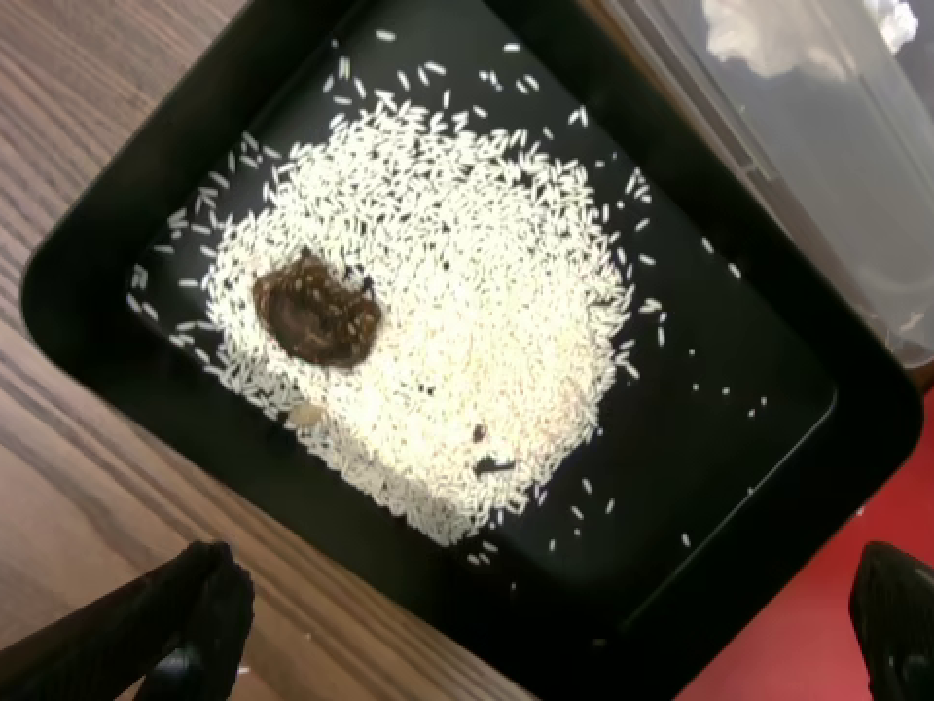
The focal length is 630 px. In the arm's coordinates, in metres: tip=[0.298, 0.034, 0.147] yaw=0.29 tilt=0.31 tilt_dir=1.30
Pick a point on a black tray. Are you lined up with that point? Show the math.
Black tray: pixel (621, 612)
Going straight down, the gripper lands at: (483, 362)
Gap right in the picture: about 0.062 m
Gap up in the picture: about -0.119 m
Picture right, in the arm's axes = (cos(yaw), sin(yaw)) = (cos(0.29), sin(0.29)) = (0.958, 0.286)
Picture up, in the arm's axes = (-sin(yaw), cos(yaw)) = (-0.286, 0.958)
Move = gap right * picture right + gap up * picture up = 0.062 * (0.958, 0.286) + (-0.119) * (-0.286, 0.958) = (0.093, -0.096) m
Goal = tip + move = (0.298, 0.034) + (0.093, -0.096) = (0.391, -0.062) m
Distance to move = sqrt(0.093^2 + (-0.096)^2) = 0.134 m
Lined up (within 0.02 m)? 0.134 >= 0.02, so no
